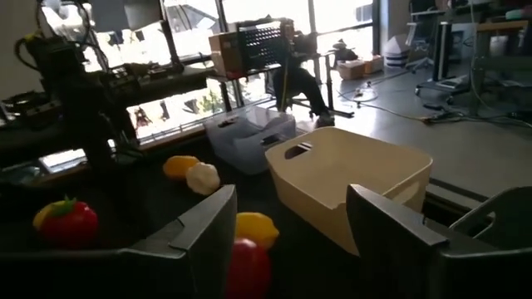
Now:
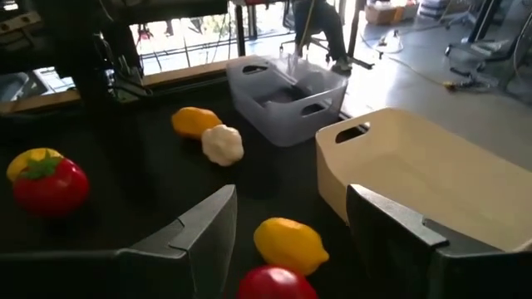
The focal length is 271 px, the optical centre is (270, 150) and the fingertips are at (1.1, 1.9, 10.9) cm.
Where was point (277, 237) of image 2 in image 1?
[242, 224]
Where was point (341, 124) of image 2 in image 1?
[285, 144]
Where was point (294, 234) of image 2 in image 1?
[253, 219]
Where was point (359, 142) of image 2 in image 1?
[306, 157]
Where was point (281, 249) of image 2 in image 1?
[245, 231]
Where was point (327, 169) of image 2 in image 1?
[279, 178]
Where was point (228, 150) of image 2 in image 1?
[206, 180]
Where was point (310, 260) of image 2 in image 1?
[264, 235]
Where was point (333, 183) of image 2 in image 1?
[287, 188]
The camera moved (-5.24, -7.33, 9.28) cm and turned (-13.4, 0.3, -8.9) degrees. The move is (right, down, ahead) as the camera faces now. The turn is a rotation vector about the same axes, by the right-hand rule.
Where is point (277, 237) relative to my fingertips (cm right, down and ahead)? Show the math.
In image 1: (242, 224)
Lens distortion: small
Without the rotation = (242, 224) rotated by (13.4, -0.3, 8.9) degrees = (236, 154)
Shift in y = 154 - 237 = -83 px
Pixels from centre = 154 - 150 = 4 px
Depth = (focal length * move down - pixels from centre * move ahead) / shift = (271 * (-7.33) - 4 * 9.28) / (-83) = (-1986.43 - 37.12) / (-83) = -2023.55 / (-83) = 24.4 cm
Right of the camera = (x - centre x) * depth / focal length = (277 - 270) * 24.4 / 271 = 0.6 cm
Down from the camera = (y - centre y) * depth / focal length = (237 - 150) * 24.4 / 271 = 7.8 cm
Offset = (right, down, depth) - fingertips = (0.6, 7.8, 24.4) - (1.1, 1.9, 10.9) = (-0.5, 5.9, 13.5) cm
Would closing now pinch that exact spot? no
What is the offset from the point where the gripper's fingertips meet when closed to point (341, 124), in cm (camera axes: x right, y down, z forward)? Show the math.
In image 1: (285, 144)
Lens distortion: small
Without the rotation = (285, 144) rotated by (13.4, -0.3, 8.9) degrees = (290, 82)
Shift in x = 290 - 341 = -51 px
Pixels from centre = 290 - 270 = 20 px
Depth = (focal length * move right - pixels from centre * move ahead) / shift = (271 * (-5.24) - 20 * 9.28) / (-51) = (-1420.04 - 185.6) / (-51) = -1605.64 / (-51) = 31.5 cm
Right of the camera = (x - centre x) * depth / focal length = (341 - 270) * 31.5 / 271 = 8.3 cm
Down from the camera = (y - centre y) * depth / focal length = (124 - 150) * 31.5 / 271 = -3.0 cm
Offset = (right, down, depth) - fingertips = (8.3, -3.0, 31.5) - (1.1, 1.9, 10.9) = (7.2, -4.9, 20.6) cm
Would closing now pinch that exact spot? no
